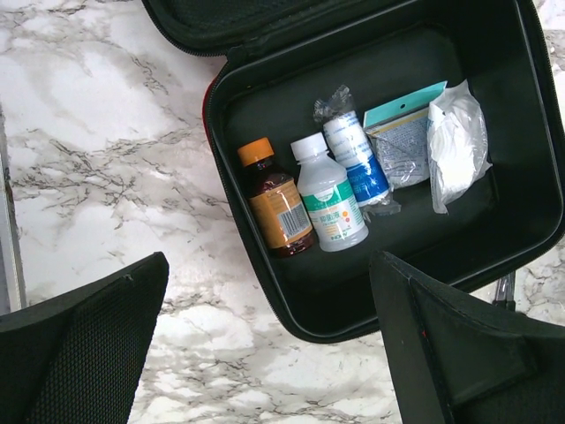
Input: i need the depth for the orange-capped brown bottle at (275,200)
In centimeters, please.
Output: 28.6 centimetres
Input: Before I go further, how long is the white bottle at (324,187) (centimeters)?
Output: 9.9 centimetres
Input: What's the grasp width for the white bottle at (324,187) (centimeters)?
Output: 4.1 centimetres
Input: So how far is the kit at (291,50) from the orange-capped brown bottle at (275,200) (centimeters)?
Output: 11.3 centimetres
